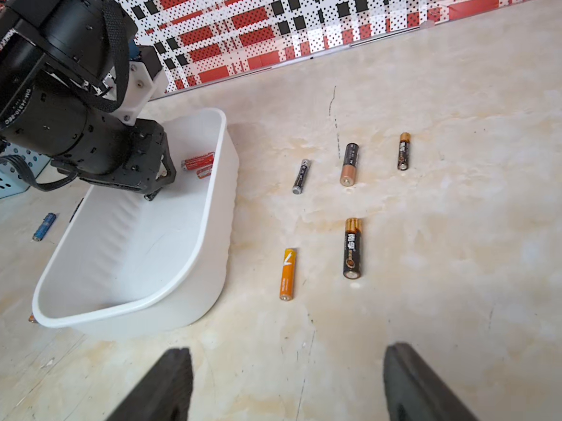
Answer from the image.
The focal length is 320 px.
Figure out whether the black-and-gold battery seen at (352, 225) lies left or right of the hand. Tell me briefly.
Pretty sure it's right.
left shift needed to align gripper with the red battery seen at (192, 163)?
yes
In which direction and by how much should the end effector translate sideways to align with the orange-red battery seen at (291, 251)? A rough figure will do. Tell me briefly.
About 6 mm to the right, I think.
What's the range from the camera to the black-and-gold battery seen at (352, 225)? A rough figure will do. Tell me briefly.
283 mm, roughly.
Along the approach direction, how far is the orange-red battery seen at (291, 251) past the fingertips? A rough figure will do. Tell me briefly.
That'd be 172 mm.
